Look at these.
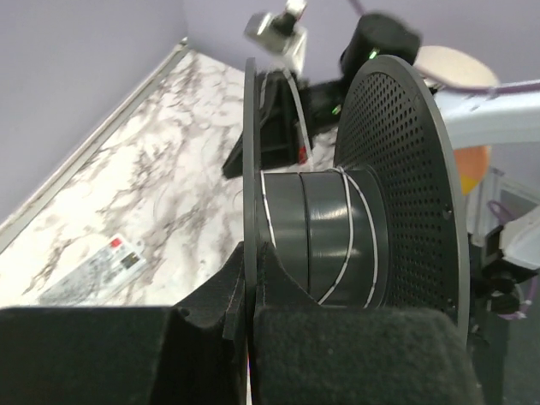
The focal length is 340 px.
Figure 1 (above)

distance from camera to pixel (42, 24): 47.5 cm.
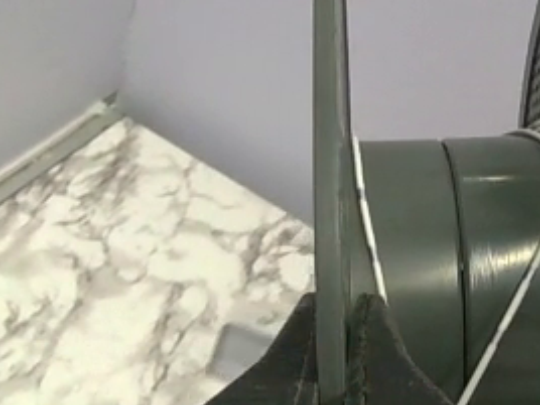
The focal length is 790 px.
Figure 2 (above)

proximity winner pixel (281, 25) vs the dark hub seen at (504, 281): The dark hub seen at (504, 281).
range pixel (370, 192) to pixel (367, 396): 7.8 cm.
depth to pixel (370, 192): 16.5 cm.
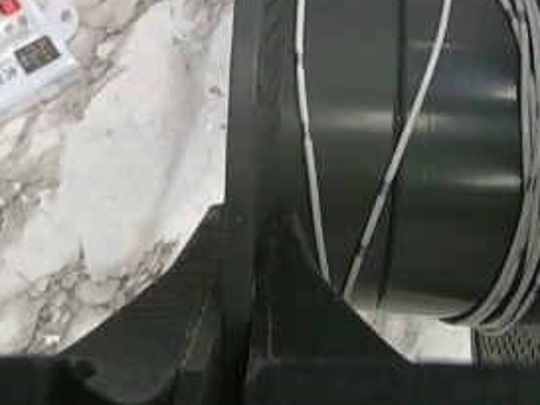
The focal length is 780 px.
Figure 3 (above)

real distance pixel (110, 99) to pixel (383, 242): 37.9 cm.
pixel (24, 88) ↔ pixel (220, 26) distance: 13.7 cm.
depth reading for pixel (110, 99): 50.4 cm.
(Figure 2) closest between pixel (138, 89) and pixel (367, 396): Pixel (367, 396).
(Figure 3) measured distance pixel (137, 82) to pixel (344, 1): 36.8 cm.
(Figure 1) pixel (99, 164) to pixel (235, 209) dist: 27.1 cm.
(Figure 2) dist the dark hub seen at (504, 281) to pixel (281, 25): 72.2 cm.
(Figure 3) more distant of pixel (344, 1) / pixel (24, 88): Pixel (24, 88).
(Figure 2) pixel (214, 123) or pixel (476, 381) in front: Pixel (476, 381).
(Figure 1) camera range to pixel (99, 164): 63.3 cm.
